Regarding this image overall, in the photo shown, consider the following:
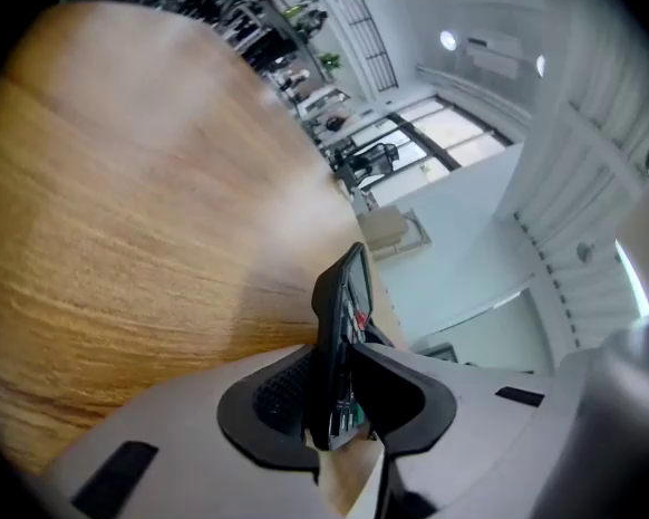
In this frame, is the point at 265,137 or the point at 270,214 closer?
the point at 270,214

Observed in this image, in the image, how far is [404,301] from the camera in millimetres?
2368

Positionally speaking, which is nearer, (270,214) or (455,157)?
(270,214)

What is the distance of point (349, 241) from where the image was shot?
0.47 m

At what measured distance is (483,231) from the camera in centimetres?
199.9

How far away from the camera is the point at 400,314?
2341mm

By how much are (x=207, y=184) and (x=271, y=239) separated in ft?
0.24

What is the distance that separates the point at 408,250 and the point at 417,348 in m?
1.53

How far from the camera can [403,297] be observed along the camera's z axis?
239.4 cm

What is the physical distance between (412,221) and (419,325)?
1680 mm

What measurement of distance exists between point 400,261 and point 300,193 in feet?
8.54

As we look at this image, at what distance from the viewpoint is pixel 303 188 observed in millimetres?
324

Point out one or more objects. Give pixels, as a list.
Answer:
- table (106,224)
- calculator (347,296)

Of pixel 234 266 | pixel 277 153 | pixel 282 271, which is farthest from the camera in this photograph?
pixel 277 153

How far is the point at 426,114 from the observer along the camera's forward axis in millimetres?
3376

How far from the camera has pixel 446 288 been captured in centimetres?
212.5

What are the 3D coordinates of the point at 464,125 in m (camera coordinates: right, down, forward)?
(3.438, -3.377, 2.777)

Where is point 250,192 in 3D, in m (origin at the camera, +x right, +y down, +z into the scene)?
(-0.077, -0.070, 0.163)
